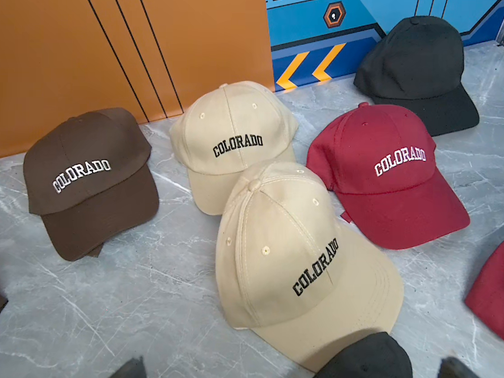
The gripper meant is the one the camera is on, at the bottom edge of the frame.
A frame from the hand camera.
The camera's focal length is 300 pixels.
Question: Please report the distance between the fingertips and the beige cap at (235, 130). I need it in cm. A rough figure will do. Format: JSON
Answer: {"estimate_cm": 40}

